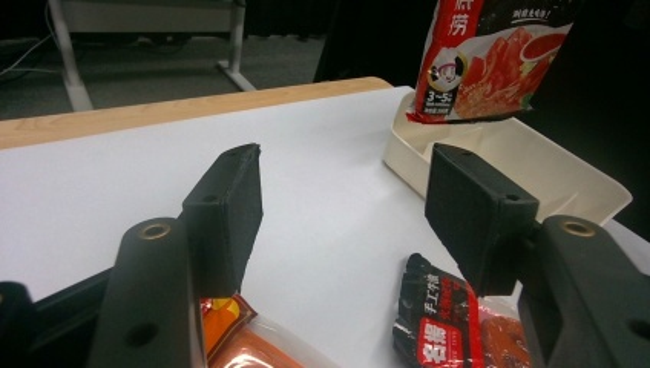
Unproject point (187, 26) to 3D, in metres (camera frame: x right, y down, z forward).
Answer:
(-0.663, -0.762, 1.600)

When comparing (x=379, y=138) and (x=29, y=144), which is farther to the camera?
(x=379, y=138)

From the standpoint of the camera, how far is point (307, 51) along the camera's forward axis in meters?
2.46

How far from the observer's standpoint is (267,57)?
86.47 inches

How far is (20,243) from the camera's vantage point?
0.24 meters

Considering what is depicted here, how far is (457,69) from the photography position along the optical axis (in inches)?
13.35

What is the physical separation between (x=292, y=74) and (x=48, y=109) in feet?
4.11

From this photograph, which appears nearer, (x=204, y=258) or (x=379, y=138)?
(x=204, y=258)

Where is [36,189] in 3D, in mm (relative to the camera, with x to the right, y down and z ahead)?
(-241, 4, 275)

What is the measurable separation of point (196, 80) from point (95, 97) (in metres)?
0.49

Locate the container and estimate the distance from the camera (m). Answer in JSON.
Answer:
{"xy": [554, 170], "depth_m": 0.392}

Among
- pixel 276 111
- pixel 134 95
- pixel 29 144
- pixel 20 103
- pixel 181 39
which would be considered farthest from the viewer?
pixel 181 39

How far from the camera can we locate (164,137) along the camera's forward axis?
14.39 inches

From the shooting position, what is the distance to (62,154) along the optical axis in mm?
311

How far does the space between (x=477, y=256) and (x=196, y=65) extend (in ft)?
6.88

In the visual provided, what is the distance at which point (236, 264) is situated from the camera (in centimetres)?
8.1

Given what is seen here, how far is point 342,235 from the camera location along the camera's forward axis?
0.33 meters

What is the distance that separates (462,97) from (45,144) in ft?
1.39
